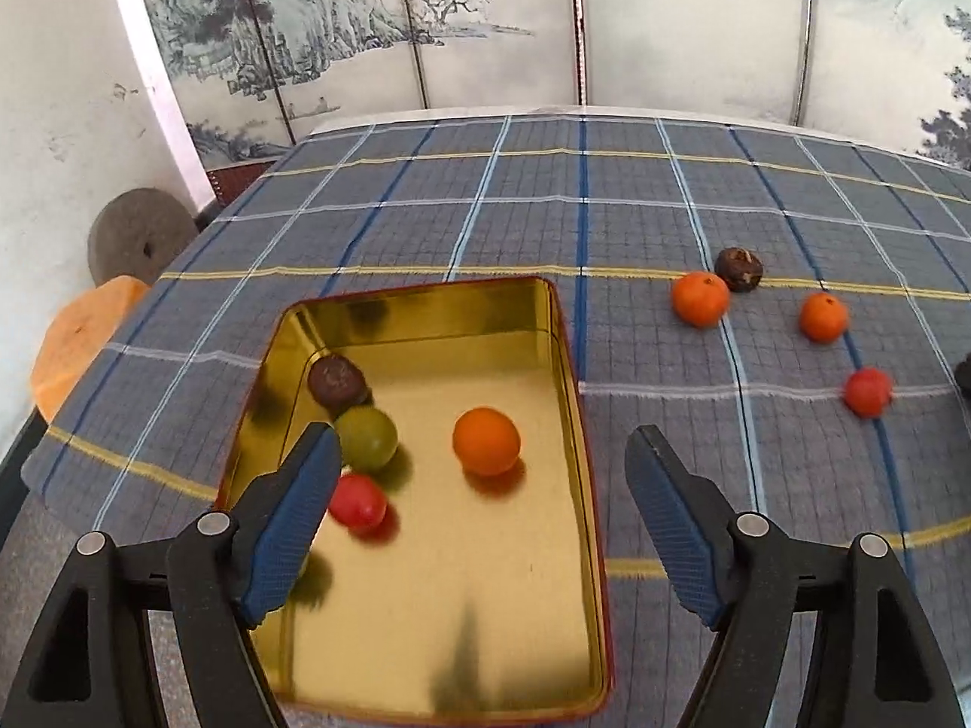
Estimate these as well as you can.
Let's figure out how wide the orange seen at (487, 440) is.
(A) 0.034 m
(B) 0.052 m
A

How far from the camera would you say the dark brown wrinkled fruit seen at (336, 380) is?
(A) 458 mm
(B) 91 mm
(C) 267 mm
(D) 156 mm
C

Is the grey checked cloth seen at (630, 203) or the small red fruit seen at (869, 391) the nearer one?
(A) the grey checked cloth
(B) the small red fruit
B

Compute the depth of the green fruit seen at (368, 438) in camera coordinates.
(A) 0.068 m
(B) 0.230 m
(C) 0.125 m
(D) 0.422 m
B

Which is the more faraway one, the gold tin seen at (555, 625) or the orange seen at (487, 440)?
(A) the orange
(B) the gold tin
A

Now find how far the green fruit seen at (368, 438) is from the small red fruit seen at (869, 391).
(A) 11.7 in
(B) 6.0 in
A

